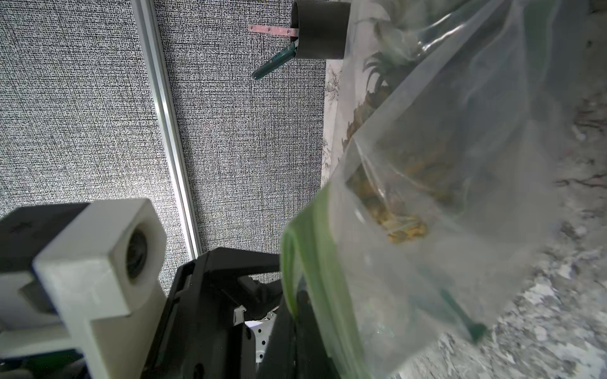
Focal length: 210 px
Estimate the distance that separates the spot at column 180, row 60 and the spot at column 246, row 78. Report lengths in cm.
I get 14.8 centimetres.
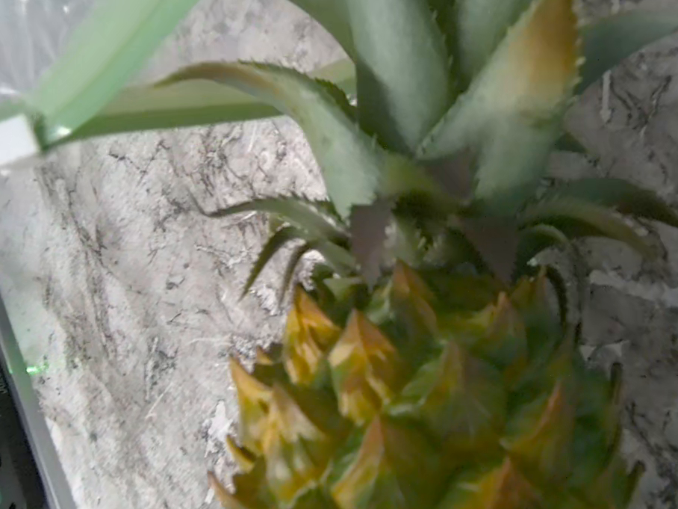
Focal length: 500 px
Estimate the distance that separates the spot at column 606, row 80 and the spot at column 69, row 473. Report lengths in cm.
I get 33.8 centimetres.
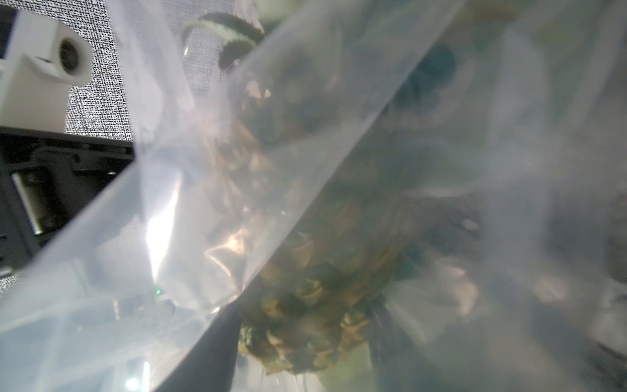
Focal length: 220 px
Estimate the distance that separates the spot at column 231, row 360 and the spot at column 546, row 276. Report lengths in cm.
I get 11.2 centimetres.
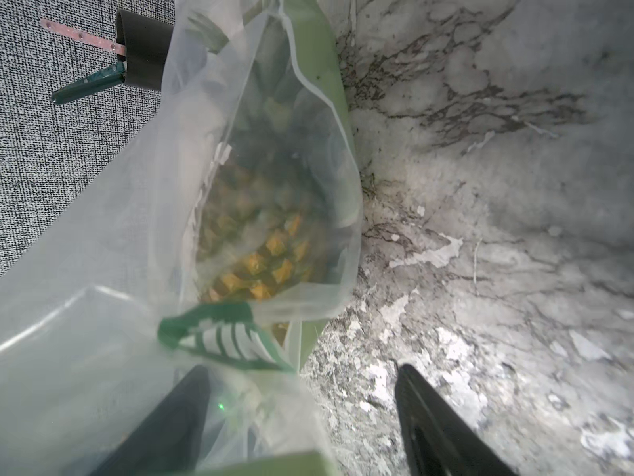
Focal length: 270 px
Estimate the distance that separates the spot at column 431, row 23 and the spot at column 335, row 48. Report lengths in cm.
I get 7.1 centimetres.
